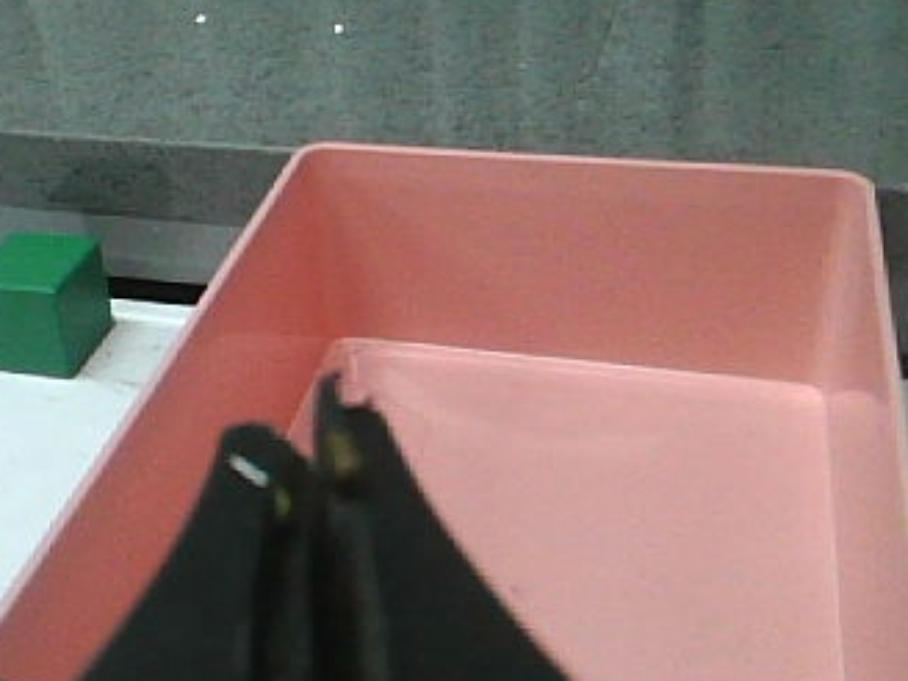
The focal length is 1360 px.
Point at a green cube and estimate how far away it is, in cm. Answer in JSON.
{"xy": [42, 308], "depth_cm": 62.6}
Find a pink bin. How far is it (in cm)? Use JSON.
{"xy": [627, 361], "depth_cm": 60.6}
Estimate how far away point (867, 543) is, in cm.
43.4
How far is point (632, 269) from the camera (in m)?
0.585
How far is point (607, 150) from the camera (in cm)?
60.5
